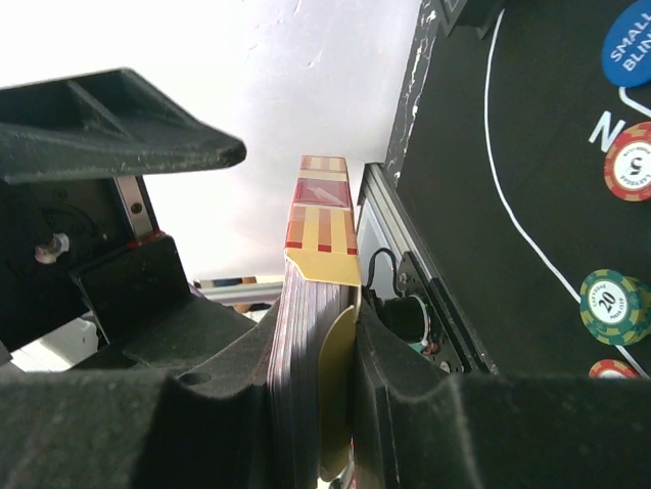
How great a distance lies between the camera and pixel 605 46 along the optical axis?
256mm

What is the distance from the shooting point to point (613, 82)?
25.2cm

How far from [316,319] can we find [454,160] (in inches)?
15.86

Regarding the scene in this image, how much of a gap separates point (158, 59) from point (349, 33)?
26.3 cm

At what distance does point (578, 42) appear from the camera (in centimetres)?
27.9

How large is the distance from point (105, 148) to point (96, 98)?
4.8 centimetres

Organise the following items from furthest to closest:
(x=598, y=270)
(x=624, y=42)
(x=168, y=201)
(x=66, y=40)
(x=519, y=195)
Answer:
(x=168, y=201) → (x=66, y=40) → (x=519, y=195) → (x=598, y=270) → (x=624, y=42)

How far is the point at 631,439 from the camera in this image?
30 mm

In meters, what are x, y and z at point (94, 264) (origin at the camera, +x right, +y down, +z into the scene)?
(-0.111, 0.010, 0.191)

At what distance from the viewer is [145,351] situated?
18.9 centimetres

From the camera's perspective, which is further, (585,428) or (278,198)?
(278,198)

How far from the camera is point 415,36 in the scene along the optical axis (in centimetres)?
52.2

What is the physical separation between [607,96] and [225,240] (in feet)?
2.14

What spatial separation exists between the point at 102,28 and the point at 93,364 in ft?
1.61

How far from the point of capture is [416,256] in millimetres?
560

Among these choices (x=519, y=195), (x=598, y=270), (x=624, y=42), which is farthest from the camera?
(x=519, y=195)

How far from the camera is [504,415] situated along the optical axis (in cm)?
3.1

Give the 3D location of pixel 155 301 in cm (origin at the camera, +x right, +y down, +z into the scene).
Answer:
(-9.2, 3.1, 21.7)

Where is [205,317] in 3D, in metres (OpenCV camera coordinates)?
(-0.062, 0.038, 0.209)

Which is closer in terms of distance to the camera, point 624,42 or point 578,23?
point 624,42

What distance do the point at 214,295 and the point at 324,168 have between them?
27.15 inches

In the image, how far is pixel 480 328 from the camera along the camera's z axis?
41.9cm

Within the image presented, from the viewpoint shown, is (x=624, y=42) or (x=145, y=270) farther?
(x=624, y=42)
